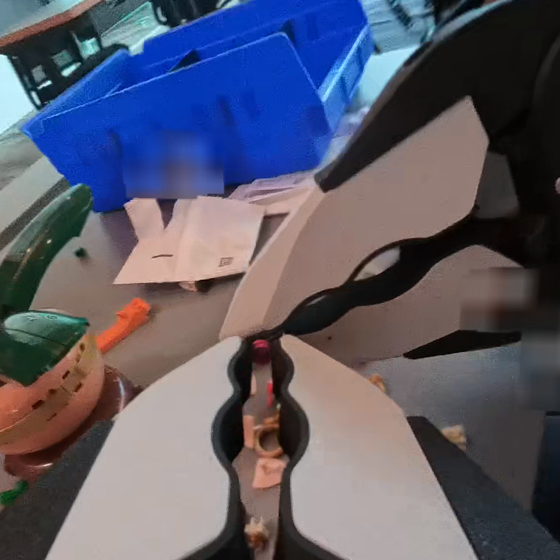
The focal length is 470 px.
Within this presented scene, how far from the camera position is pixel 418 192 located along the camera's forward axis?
0.13m

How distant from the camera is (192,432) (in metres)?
0.09

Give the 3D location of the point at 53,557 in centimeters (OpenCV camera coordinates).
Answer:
(-3.3, 4.0, 6.0)

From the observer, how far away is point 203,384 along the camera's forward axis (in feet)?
0.33

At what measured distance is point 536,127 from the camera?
12.8 cm

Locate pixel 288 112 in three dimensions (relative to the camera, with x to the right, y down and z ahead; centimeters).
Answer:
(0.4, -12.4, 40.1)

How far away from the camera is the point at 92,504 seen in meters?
0.07

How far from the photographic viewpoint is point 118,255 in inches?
17.46

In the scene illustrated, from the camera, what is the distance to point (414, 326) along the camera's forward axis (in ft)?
0.48

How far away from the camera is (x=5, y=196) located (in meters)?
0.71

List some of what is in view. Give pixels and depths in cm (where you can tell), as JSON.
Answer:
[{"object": "built orchid pot", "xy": [27, 404], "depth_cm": 19.9}, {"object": "blue bin", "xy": [214, 117]}, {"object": "orange brick separator", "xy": [123, 321], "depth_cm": 33.7}]
